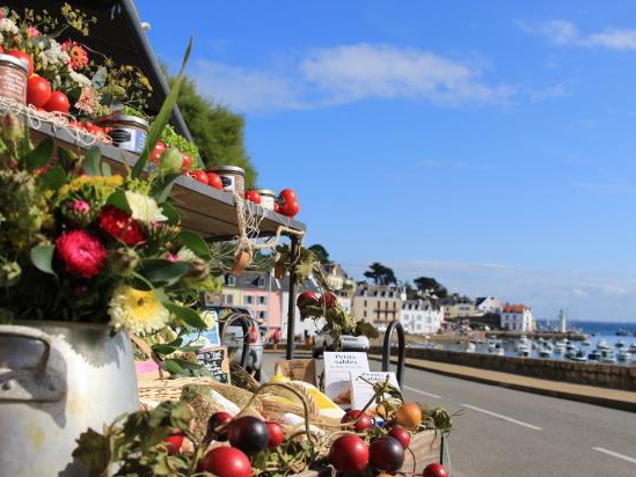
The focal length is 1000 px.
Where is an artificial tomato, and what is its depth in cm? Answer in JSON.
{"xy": [227, 463], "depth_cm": 113.2}
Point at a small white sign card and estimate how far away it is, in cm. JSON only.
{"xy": [343, 375], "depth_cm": 205.6}
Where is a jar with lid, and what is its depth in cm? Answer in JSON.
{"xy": [8, 76], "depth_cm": 149.6}
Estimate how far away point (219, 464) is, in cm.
113.0
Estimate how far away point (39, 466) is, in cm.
108.2
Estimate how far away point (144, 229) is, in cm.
113.1
